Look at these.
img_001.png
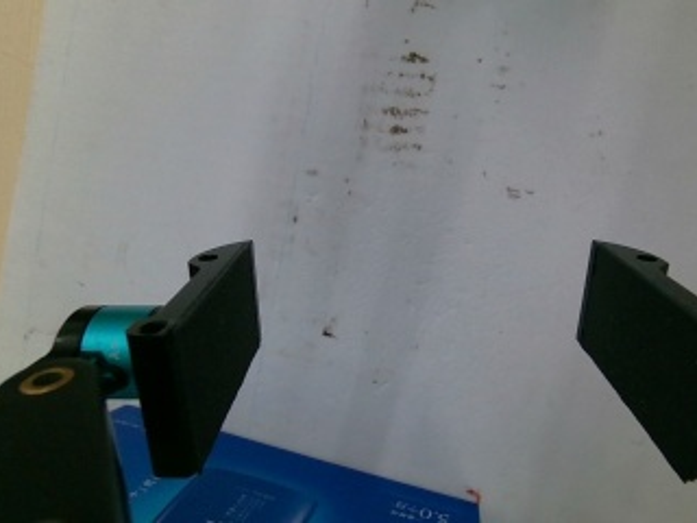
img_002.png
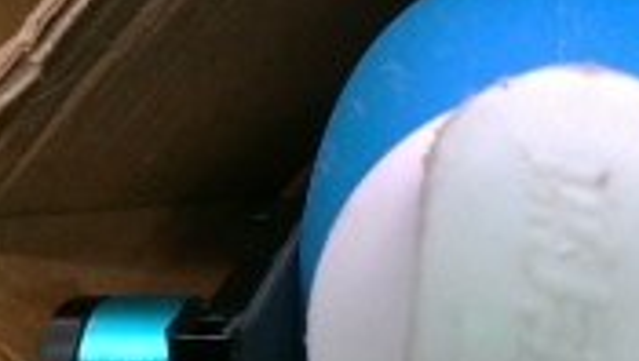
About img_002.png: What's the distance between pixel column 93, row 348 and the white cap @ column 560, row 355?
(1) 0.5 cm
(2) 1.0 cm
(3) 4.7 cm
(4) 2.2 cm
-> (3) 4.7 cm
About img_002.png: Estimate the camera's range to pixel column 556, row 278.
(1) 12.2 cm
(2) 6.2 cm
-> (2) 6.2 cm
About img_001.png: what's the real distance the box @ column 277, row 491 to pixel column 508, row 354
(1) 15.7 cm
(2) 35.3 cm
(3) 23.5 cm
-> (1) 15.7 cm
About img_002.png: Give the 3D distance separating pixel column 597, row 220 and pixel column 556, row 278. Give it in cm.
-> 0.6 cm.
